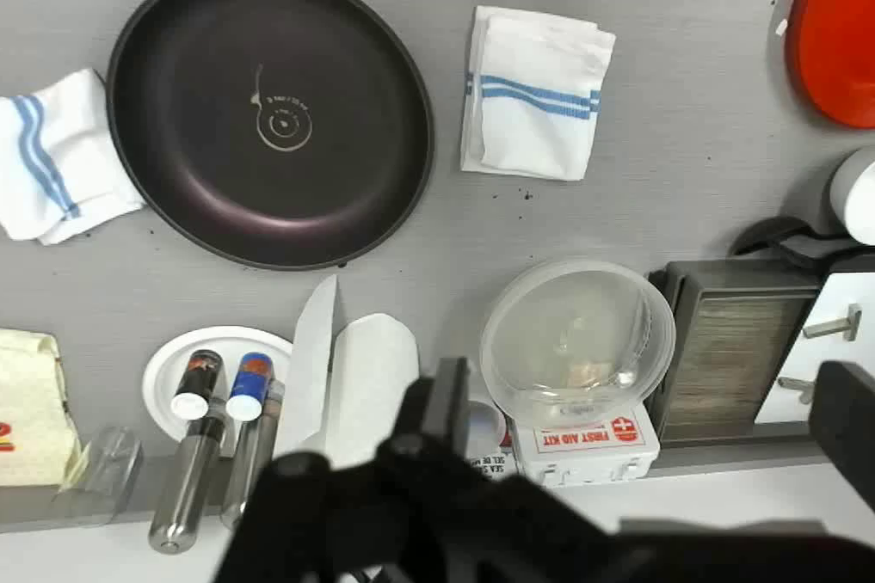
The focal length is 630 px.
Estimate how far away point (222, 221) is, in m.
0.713
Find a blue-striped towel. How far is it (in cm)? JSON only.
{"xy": [58, 163], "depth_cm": 64.1}
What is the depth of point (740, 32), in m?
0.704
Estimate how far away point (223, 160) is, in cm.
69.4
